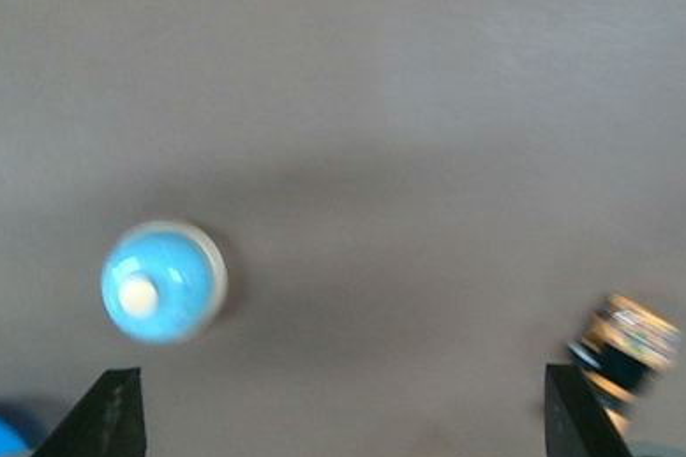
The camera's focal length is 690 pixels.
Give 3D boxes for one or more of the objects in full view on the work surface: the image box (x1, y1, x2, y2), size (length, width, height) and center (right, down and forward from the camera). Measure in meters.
1. blue plastic object: [102, 222, 226, 344]; [0.056, 0.054, 0.046]; [-0.091, 0.026, 0.376] m

